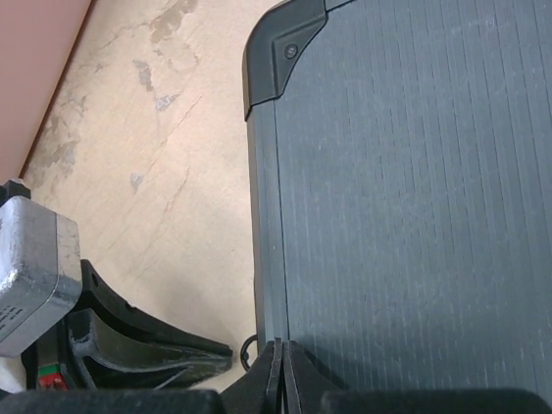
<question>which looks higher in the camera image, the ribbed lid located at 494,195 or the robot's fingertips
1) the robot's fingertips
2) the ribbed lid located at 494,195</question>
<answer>2</answer>
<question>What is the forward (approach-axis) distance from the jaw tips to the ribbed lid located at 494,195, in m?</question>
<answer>0.012 m</answer>
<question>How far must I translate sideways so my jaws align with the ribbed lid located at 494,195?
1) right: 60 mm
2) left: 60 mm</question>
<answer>1</answer>
